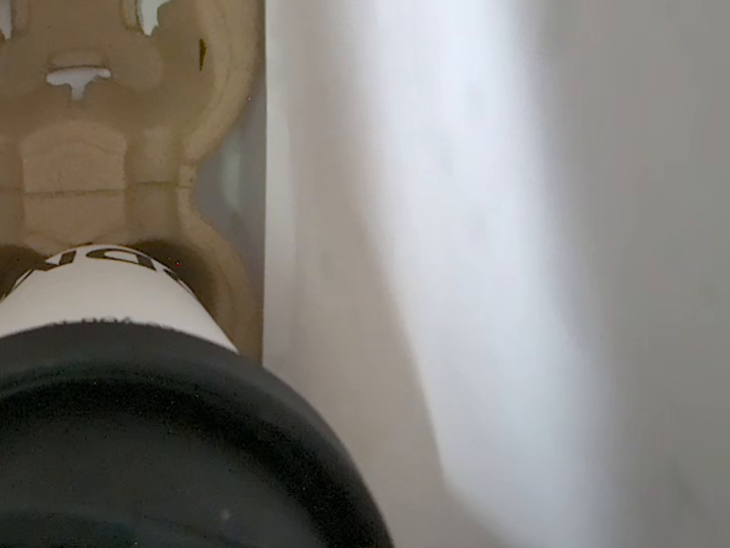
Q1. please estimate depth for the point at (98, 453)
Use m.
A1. 0.081m.

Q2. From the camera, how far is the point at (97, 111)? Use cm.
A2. 18.5cm.

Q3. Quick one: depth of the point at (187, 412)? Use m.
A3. 0.092m.

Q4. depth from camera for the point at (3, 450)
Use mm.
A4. 79mm.

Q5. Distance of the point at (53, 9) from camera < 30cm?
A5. Yes.

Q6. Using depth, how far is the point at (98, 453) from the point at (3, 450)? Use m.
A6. 0.012m.

